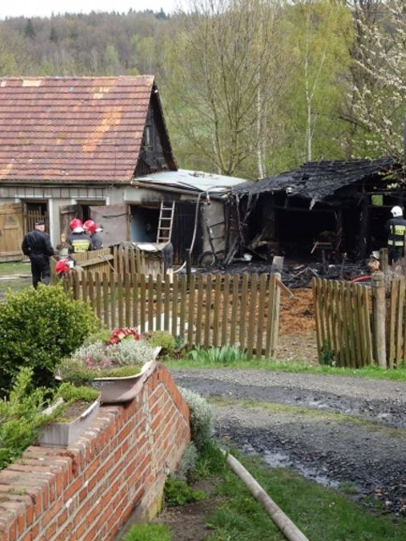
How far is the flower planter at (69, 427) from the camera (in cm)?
435.2
